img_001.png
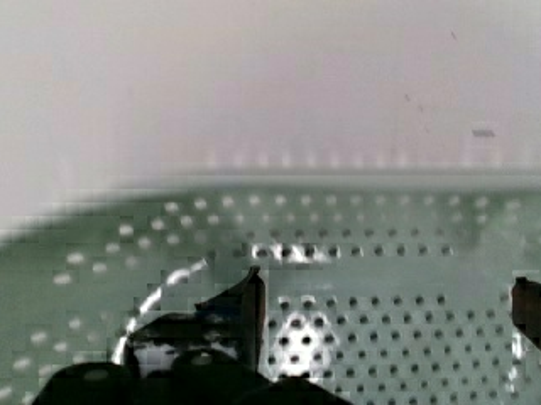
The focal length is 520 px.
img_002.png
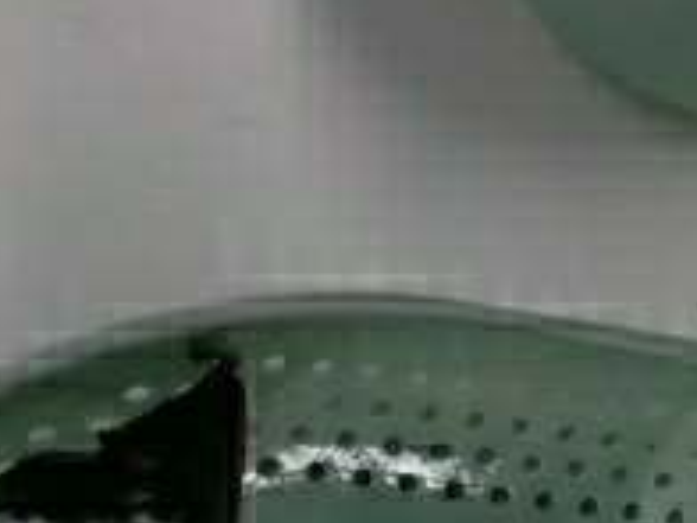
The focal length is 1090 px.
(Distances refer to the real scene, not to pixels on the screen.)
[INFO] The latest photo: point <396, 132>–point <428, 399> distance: 0.053m
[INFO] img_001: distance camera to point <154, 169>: 0.200m
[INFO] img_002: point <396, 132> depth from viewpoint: 0.220m
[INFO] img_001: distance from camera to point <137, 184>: 0.200m
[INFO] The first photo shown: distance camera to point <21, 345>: 0.196m
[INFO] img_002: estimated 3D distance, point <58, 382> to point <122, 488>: 0.099m
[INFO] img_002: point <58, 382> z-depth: 0.209m
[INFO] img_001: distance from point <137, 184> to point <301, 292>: 0.075m
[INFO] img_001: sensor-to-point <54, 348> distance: 0.196m
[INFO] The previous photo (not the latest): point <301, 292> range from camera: 0.200m
